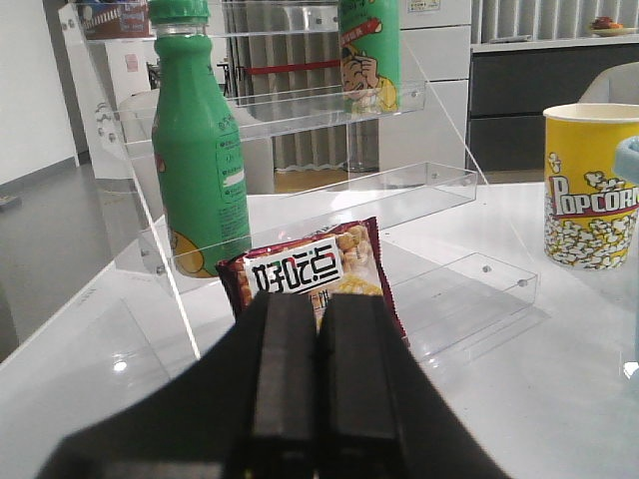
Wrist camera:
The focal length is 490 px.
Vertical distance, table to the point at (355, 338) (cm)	21.4
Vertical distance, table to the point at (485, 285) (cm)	0.0
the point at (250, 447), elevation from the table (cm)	21.5
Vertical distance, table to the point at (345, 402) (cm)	21.6
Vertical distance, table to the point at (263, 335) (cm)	21.6
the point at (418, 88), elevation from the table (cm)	21.4
